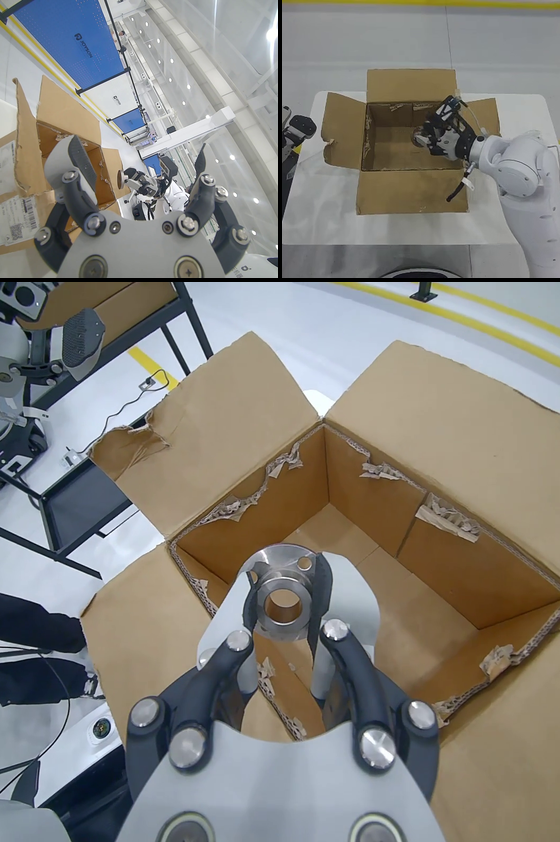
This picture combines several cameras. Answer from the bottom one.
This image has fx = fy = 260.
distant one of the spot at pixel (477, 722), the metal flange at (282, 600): the spot at pixel (477, 722)
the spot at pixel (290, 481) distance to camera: 339mm
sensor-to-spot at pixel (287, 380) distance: 294mm
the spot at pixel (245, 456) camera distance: 295mm
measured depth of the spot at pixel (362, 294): 1670mm
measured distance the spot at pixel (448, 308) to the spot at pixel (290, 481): 2168mm
